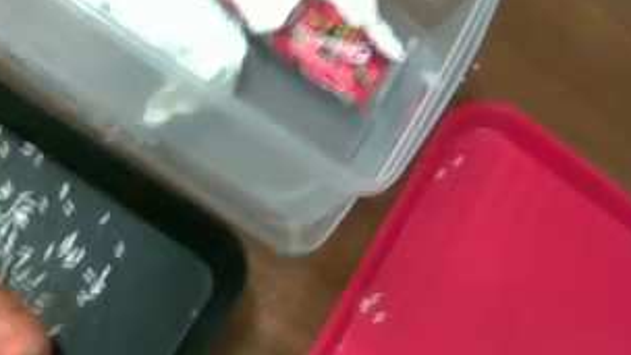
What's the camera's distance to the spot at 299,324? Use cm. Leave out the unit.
37.4
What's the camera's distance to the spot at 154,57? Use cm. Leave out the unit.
29.3
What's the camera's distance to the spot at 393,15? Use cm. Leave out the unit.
44.6
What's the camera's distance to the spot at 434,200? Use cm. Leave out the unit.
42.8
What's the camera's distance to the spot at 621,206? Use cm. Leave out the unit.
46.3
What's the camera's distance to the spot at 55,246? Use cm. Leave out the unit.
34.7
